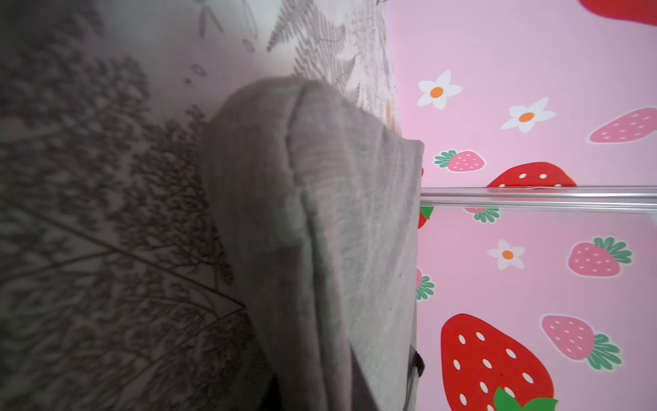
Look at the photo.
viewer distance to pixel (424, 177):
549 mm
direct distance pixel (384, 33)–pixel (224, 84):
273 mm
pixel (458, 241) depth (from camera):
522 mm
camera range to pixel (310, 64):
114 mm
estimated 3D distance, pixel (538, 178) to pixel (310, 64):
574 mm
